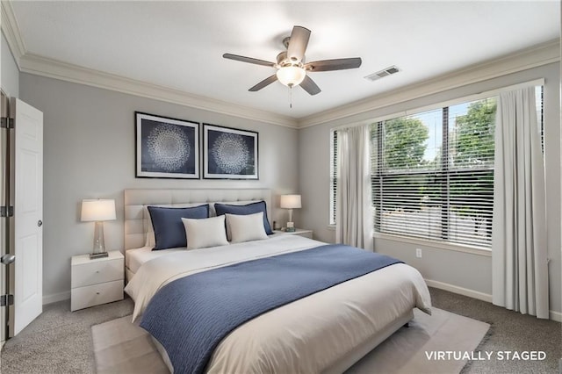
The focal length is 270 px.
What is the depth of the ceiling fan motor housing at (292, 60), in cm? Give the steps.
Endpoints: (276, 59), (304, 59)
Actual size ≈ 23.5 cm
Size in the image = 304 − 276 = 28 px
Depth = focal length × actual size ÷ size in the image = 270 × 23.5 ÷ 28 = 226.6 cm
